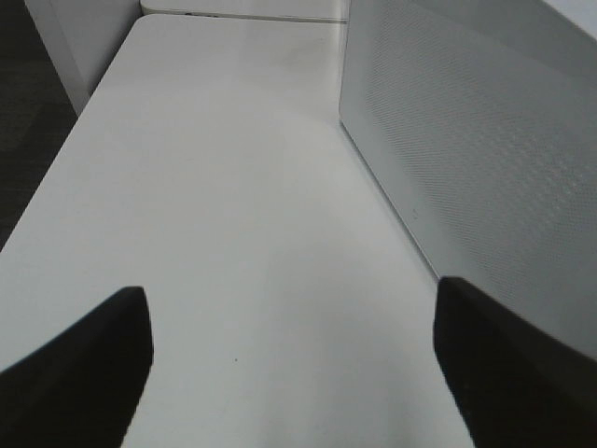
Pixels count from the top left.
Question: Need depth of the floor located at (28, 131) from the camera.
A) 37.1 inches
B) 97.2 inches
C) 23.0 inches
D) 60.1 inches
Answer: D)

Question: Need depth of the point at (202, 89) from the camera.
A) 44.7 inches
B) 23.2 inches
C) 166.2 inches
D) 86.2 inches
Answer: B)

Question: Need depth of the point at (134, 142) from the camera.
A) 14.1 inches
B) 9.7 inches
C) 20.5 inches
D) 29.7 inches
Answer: C)

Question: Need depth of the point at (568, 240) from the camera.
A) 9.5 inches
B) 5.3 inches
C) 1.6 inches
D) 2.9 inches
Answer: A)

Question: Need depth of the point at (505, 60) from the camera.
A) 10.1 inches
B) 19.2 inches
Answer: A)

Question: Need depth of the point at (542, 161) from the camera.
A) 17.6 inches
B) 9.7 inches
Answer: B)

